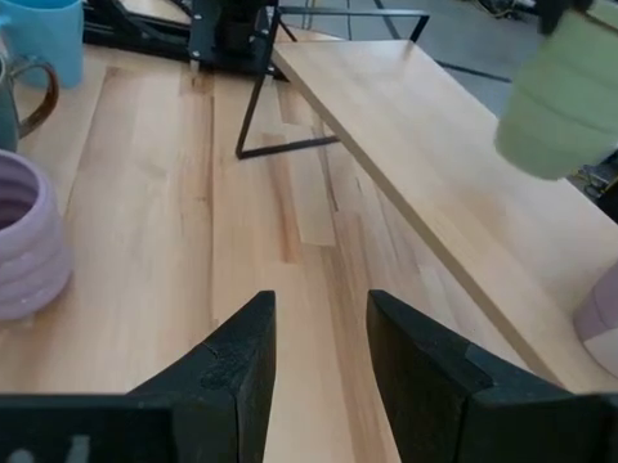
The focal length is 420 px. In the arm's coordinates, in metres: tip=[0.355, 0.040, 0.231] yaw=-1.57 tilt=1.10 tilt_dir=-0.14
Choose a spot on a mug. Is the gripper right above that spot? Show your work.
Mug: at (580, 95)
Spot straight below the gripper: below the image
Gap right in the image ≈ 0.182 m
Gap up in the image ≈ 0.182 m
Image right, in the arm's axes = (cos(yaw), sin(yaw)) = (cos(-1.57), sin(-1.57)) = (0.001, -1.000)
Image up, in the arm's axes = (-sin(yaw), cos(yaw)) = (1.000, 0.001)
Move = gap right × image right + gap up × image up = 0.182 × (0.001, -1.000) + 0.182 × (1.000, 0.001) = (0.182, -0.182) m
New position = tip + move = (0.355, 0.040) + (0.182, -0.182) = (0.537, -0.142) m
Distance to move = √(0.182² + (-0.182)²) = 0.257 m
Lined up (within 0.02 m)? 0.257 ≥ 0.02, so no
